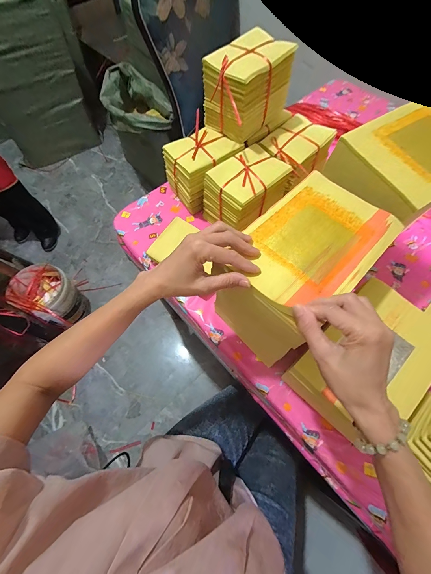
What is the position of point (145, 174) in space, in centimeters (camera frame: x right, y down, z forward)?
(-50.0, -80.2, 179.7)

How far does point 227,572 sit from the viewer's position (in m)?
0.21

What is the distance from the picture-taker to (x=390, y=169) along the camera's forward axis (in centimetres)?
37.7

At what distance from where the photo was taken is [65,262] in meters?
1.49

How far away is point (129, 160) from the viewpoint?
1736 mm

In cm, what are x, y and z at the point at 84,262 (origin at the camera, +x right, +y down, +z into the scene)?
(-76.0, -14.6, 146.2)

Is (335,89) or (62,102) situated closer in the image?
(335,89)

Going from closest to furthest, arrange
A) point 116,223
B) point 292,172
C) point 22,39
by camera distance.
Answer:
point 292,172, point 116,223, point 22,39

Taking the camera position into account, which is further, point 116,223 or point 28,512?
point 116,223

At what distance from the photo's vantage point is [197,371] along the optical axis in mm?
1222

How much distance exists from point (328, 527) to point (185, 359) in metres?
0.79

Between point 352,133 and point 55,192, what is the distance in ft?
6.01

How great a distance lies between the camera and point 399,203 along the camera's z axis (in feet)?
1.21

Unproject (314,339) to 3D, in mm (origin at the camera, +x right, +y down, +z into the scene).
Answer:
(103, 54, 261)

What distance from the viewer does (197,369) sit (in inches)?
48.29

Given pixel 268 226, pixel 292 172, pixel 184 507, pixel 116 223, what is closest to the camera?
pixel 184 507

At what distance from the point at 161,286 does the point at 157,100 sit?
4.488 feet

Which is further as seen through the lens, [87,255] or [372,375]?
[87,255]

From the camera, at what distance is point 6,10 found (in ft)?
3.60

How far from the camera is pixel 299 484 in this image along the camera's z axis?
98.2 cm

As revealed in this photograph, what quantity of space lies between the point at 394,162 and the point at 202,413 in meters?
0.64

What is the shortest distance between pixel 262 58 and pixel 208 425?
0.79 metres

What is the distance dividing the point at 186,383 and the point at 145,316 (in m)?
0.42
